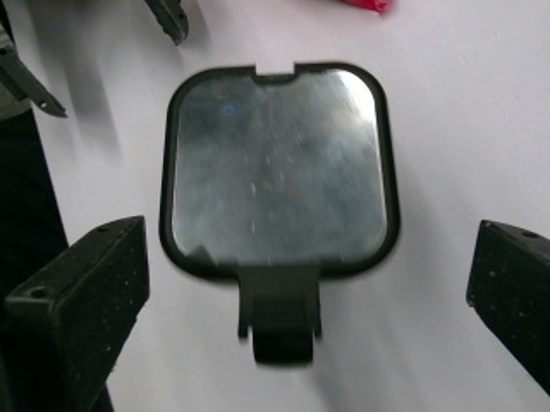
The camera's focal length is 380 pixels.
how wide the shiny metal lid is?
about 0.077 meters

